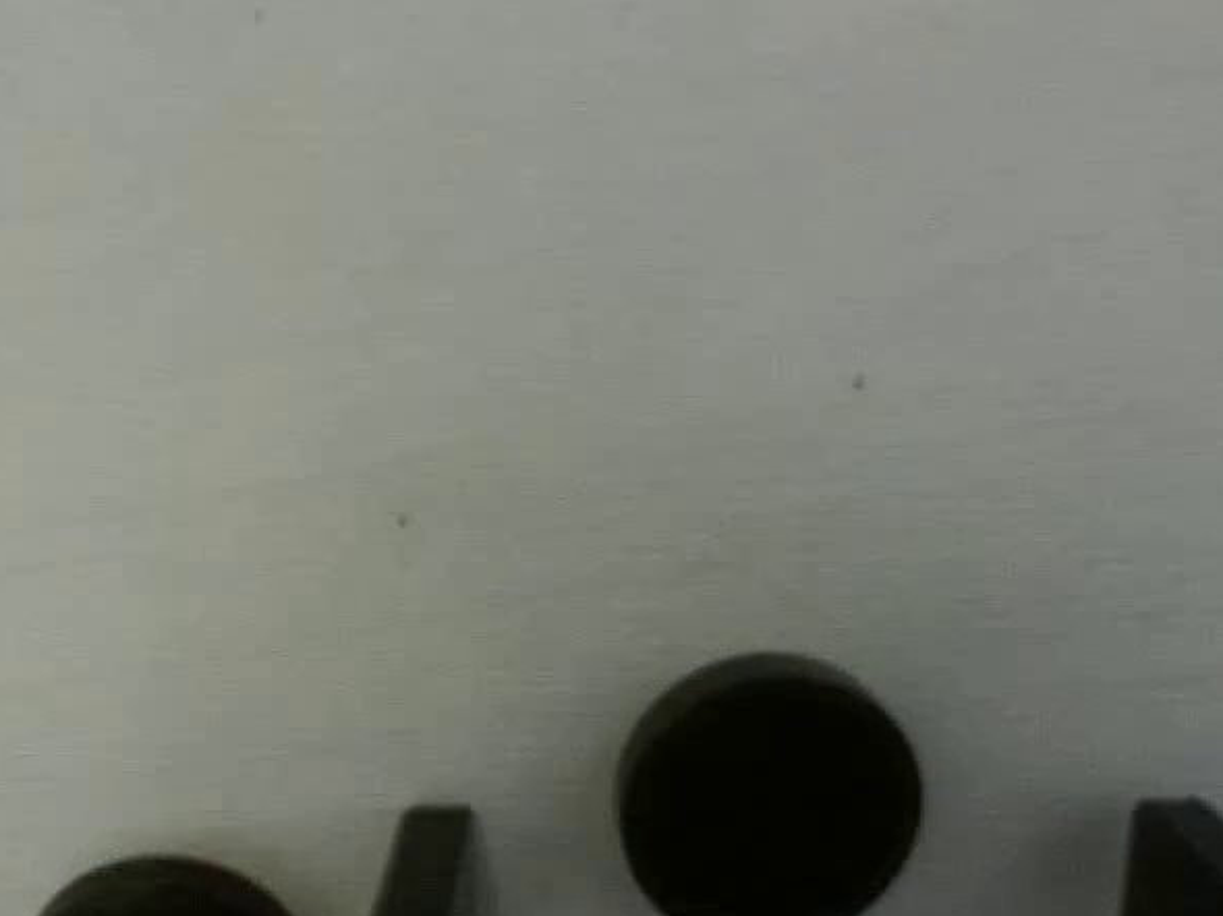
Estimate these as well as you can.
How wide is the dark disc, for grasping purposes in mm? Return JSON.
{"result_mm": 31}
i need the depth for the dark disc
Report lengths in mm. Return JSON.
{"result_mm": 153}
